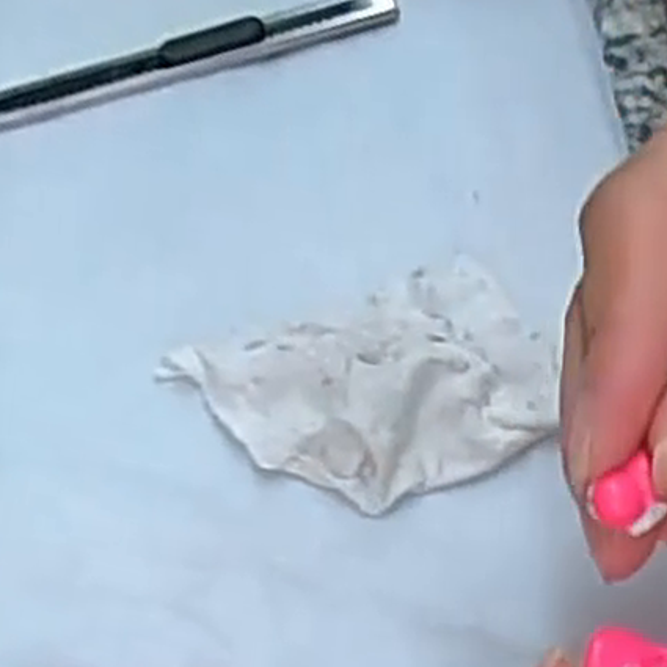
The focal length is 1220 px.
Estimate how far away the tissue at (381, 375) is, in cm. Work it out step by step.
Endpoints: (239, 446), (555, 342)
Physical size ~ 7.4 cm
Size in pixels = sqrt((555 - 239)**2 + (446 - 342)**2) = 333 px
Distance = focal length * physical size / size in pixels = 1220 * 7.4 / 333 = 27.1 cm
